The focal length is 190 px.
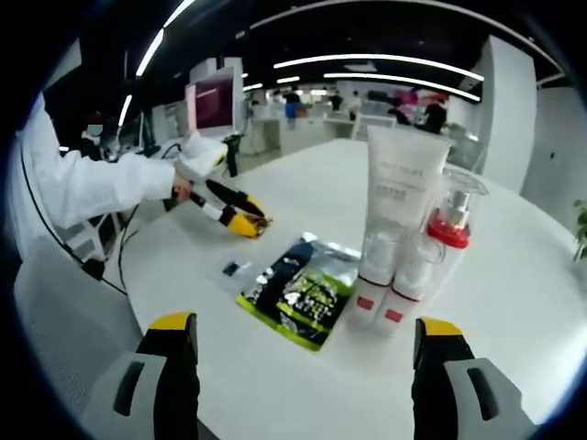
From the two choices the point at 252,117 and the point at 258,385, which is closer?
the point at 258,385

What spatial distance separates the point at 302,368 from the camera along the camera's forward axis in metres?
0.153

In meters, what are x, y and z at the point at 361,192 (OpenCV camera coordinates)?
(0.134, -0.085, 0.446)

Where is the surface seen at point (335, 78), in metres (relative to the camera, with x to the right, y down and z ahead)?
(0.593, -3.034, 3.029)

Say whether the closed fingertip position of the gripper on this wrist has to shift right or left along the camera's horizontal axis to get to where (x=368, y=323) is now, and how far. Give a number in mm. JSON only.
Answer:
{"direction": "right", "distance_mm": 51}

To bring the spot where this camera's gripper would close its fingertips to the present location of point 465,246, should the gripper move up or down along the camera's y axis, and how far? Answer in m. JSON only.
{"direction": "up", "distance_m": 0.042}

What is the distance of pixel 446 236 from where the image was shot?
115mm

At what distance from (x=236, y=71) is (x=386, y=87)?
3.701 meters

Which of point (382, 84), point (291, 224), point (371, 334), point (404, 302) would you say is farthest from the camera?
point (382, 84)

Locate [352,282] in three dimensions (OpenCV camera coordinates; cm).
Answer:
(5.9, 6.8, 23.4)

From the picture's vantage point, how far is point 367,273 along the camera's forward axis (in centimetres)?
14.1

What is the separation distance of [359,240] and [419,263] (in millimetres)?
193

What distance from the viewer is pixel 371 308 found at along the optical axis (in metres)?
0.155

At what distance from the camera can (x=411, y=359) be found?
0.476 ft

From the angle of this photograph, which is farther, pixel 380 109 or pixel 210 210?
pixel 380 109

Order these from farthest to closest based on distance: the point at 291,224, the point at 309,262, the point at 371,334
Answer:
the point at 291,224
the point at 309,262
the point at 371,334

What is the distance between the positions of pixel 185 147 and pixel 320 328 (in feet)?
0.988

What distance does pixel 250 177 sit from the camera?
0.556 metres

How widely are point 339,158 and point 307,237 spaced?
495 millimetres

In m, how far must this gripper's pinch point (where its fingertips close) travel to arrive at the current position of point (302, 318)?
0.084

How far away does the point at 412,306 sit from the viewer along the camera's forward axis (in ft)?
0.419

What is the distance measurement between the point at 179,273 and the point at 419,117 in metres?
4.007

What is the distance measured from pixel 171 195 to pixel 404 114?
390.8 cm

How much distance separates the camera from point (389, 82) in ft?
8.899

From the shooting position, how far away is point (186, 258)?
278 millimetres

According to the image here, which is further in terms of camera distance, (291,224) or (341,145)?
(341,145)

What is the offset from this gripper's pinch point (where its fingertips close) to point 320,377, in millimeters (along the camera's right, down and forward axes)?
(3, 84, 16)
